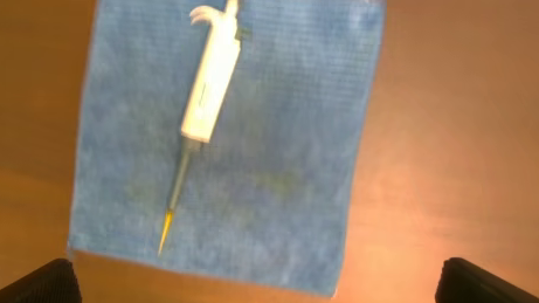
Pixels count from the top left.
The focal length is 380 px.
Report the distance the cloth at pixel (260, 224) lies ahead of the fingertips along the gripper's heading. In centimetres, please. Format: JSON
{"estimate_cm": 24.2}
